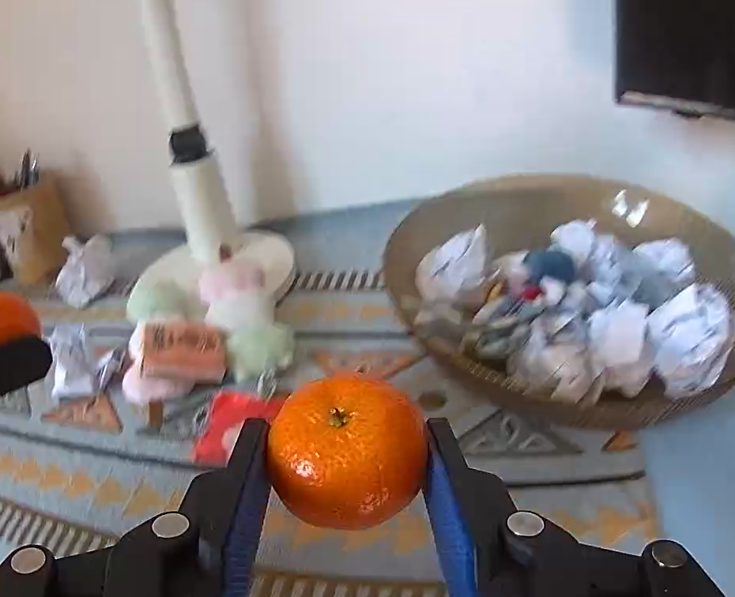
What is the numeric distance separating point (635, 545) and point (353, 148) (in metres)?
0.40

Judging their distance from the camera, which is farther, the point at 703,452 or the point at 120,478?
the point at 120,478

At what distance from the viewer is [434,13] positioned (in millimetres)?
368

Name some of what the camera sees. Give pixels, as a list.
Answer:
- red packet [233,427]
- glass bowl [723,380]

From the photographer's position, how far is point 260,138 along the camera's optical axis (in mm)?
457

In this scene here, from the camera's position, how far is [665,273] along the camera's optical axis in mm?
287

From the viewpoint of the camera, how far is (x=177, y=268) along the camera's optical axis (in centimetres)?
44.5

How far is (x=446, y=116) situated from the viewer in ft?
1.39

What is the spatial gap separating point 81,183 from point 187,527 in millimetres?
566

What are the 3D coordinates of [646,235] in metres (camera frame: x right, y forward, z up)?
(0.234, 0.357, 0.053)

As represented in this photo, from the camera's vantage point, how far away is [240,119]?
1.468 feet

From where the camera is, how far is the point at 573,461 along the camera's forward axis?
0.25 meters

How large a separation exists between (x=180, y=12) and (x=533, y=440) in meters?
0.47

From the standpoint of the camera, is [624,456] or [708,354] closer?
[708,354]

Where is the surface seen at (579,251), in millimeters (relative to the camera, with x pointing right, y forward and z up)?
(159, 340, 35)

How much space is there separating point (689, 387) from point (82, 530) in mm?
360

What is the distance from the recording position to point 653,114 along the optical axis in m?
0.38

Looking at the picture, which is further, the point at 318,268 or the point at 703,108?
the point at 318,268
